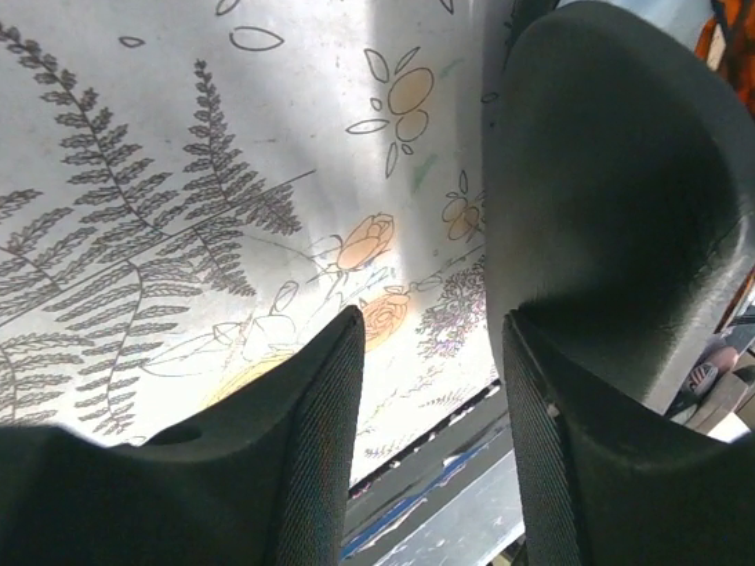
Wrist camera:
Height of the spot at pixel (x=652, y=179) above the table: 0.06 metres
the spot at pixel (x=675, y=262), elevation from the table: 0.07 metres
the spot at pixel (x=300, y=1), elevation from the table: 0.00 metres
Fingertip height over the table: 0.03 metres
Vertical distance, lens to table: 0.09 metres
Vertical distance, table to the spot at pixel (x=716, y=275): 0.08 metres
